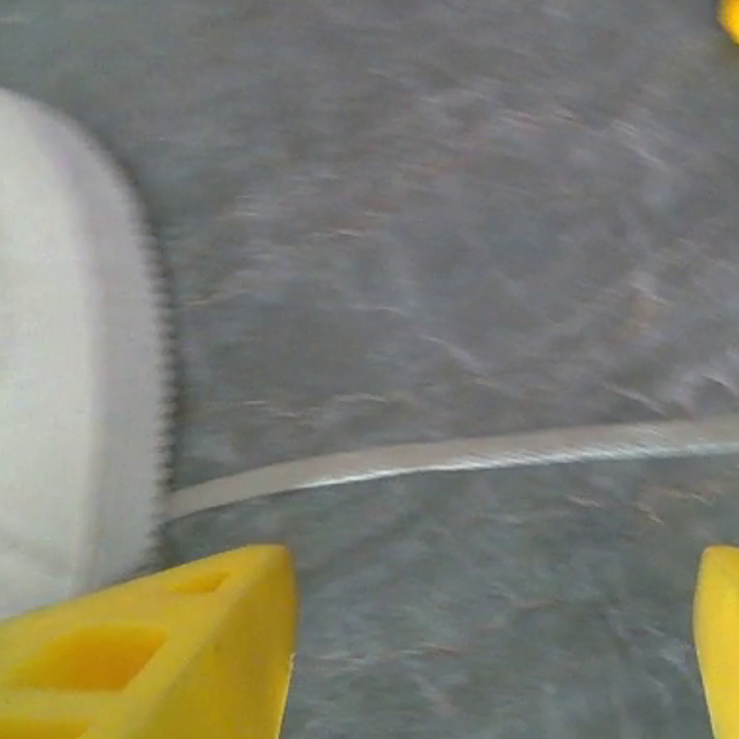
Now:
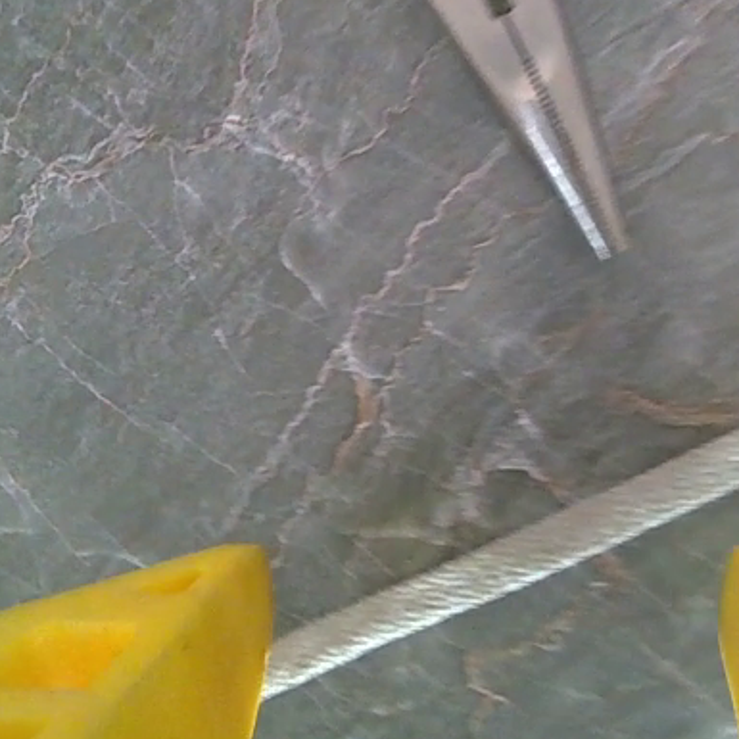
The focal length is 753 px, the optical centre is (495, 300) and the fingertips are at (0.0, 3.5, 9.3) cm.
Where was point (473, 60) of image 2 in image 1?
out of view
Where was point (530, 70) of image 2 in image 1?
out of view
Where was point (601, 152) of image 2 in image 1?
out of view
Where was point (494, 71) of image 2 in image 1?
out of view
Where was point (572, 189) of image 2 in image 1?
out of view
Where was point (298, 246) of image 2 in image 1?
[636, 207]
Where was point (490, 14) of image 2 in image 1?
out of view
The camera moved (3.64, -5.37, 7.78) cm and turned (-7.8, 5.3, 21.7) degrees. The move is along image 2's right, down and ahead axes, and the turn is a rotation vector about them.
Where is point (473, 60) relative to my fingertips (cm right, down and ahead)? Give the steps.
Same point in image 1: out of view, so can't triangulate
Depth ≈ 11.2 cm
Right of the camera = (x - centre x) · depth / focal length = (473 - 495) · 11.2 / 753 = -0.3 cm
Down from the camera = (y - centre y) · depth / focal length = (60 - 300) · 11.2 / 753 = -3.6 cm
Offset = (right, down, depth) - fingertips = (-0.3, -3.6, 11.2) - (0.0, 3.5, 9.3) = (-0.3, -7.1, 1.9) cm
Between the fingers? no
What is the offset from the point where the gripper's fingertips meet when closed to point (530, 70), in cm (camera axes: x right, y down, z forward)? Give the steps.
Same point in image 1: out of view, so can't triangulate
Depth ≈ 11.1 cm
Right of the camera = (x - centre x) · depth / focal length = (530 - 495) · 11.1 / 753 = 0.5 cm
Down from the camera = (y - centre y) · depth / focal length = (70 - 300) · 11.1 / 753 = -3.4 cm
Offset = (right, down, depth) - fingertips = (0.5, -3.4, 11.1) - (0.0, 3.5, 9.3) = (0.5, -6.9, 1.8) cm
Between the fingers? no
